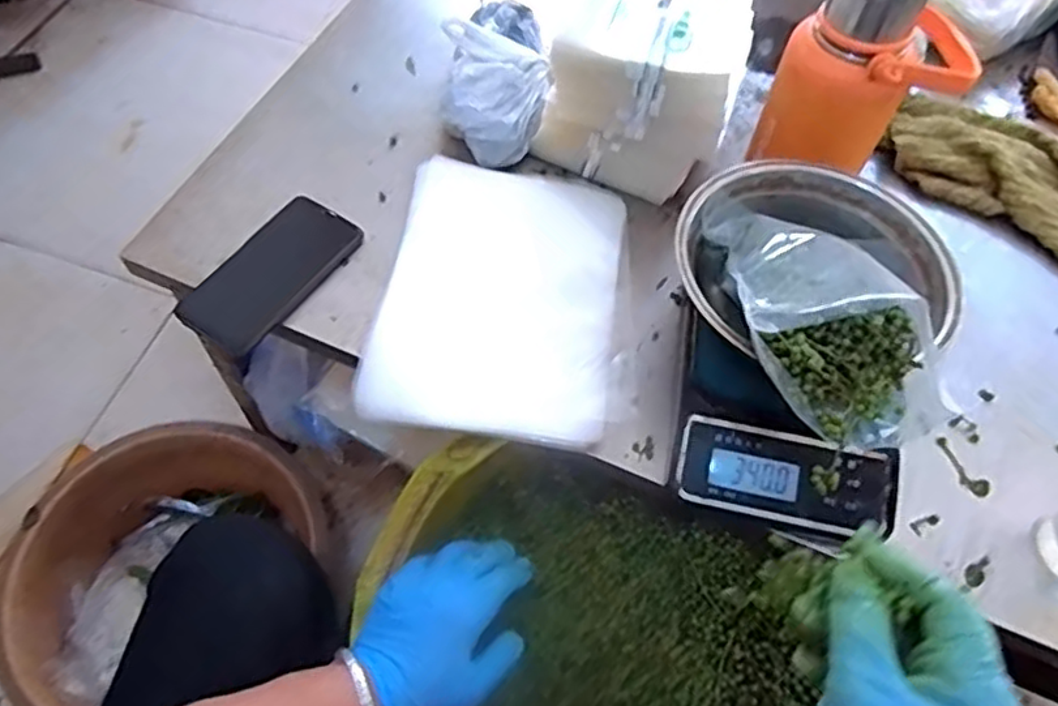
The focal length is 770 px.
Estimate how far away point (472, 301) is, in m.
0.60
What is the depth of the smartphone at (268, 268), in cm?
63.0
